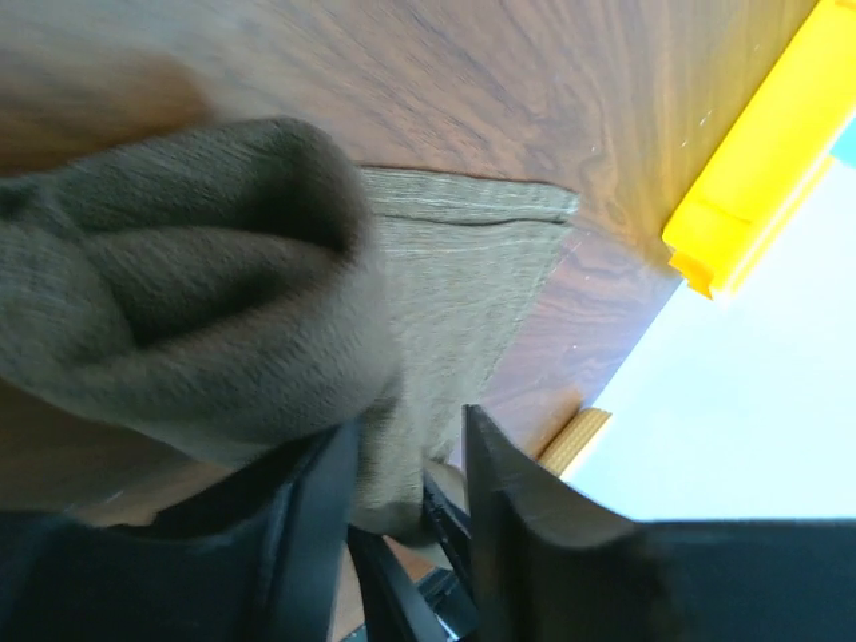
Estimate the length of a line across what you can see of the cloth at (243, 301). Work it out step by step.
True span: about 6.7 cm
Edges: (184, 452), (313, 128)
Apparent span = sqrt((313 - 184)^2 + (452 - 128)^2) = 349 px
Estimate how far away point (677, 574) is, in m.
0.031
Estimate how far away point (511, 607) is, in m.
0.064
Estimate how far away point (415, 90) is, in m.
0.120
